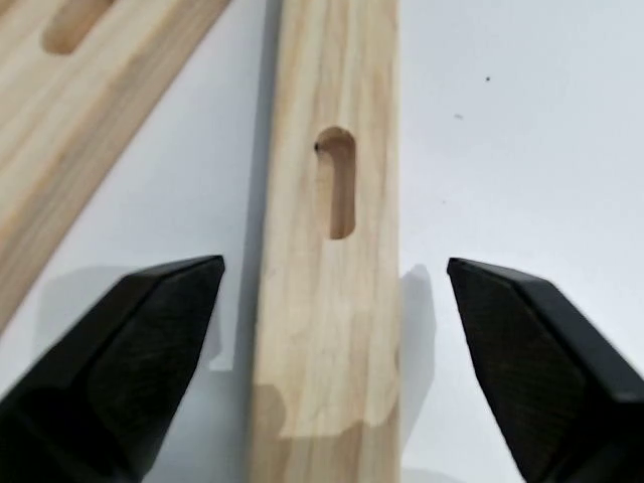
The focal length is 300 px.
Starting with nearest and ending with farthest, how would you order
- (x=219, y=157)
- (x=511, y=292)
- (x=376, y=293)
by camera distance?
(x=511, y=292) < (x=376, y=293) < (x=219, y=157)

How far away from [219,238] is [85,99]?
2.19 inches

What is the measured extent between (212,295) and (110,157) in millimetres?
62

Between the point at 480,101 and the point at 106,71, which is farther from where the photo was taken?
the point at 480,101

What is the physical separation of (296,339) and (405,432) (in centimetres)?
4.7

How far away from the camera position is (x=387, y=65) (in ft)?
0.350

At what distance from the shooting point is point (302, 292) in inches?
3.39

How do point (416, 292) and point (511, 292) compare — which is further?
point (416, 292)

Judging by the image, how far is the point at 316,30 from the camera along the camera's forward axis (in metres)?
0.105

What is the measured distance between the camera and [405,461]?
9.4 centimetres

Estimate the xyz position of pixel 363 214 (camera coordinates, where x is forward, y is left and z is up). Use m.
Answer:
(0.094, -0.012, 0.013)

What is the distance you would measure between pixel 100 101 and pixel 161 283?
0.065m

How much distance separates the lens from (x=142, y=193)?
105 millimetres

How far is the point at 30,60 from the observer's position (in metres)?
0.090

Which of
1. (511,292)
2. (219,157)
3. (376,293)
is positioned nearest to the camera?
(511,292)

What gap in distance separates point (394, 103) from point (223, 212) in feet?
0.229

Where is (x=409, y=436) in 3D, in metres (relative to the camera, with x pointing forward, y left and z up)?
(0.095, -0.026, -0.056)

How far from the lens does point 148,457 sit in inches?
2.53

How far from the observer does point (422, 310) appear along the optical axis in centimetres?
10.3

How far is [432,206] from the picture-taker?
4.37 inches

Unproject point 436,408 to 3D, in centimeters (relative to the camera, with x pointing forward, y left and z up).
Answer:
(9.8, -3.5, -4.8)

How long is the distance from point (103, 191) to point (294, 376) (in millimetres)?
90
